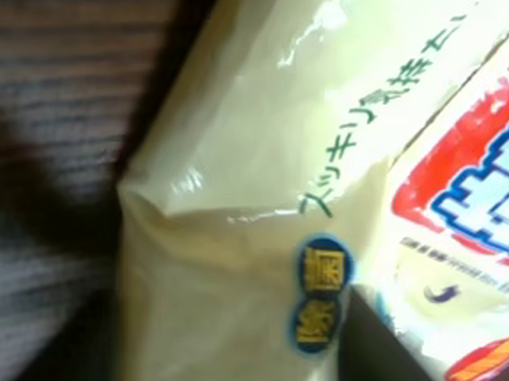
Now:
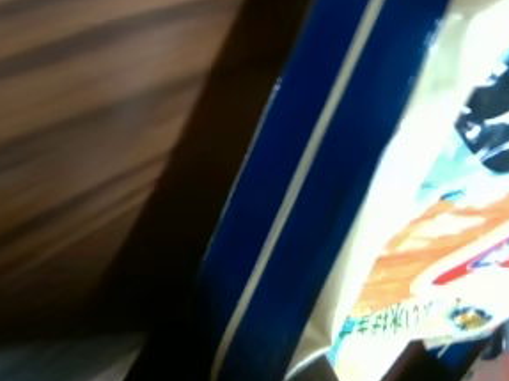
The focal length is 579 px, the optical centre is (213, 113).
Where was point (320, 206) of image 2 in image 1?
moved
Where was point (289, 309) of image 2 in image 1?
moved
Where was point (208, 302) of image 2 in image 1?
on the gripper
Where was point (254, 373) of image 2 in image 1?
on the gripper
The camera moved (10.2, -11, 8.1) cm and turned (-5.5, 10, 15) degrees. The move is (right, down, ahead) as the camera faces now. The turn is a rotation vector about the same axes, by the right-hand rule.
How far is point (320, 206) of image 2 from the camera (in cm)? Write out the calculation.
Same point in image 1: it moved, so can't triangulate
Estimated depth ≈ 6.9 cm
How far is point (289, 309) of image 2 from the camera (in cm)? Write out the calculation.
Same point in image 1: it moved, so can't triangulate
Estimated depth ≈ 6.7 cm
